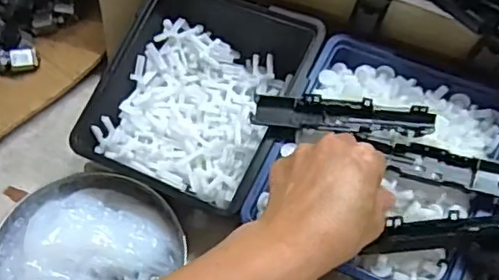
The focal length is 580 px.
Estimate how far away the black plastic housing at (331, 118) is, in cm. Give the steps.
Edges: (254, 108), (435, 121)
Physical span ≈ 12.4 cm
Span in the image = √((435 - 254)² + (121 - 108)²) = 181 px
Distance = focal length × physical span / span in the image = 580 × 12.4 / 181 = 39.7 cm
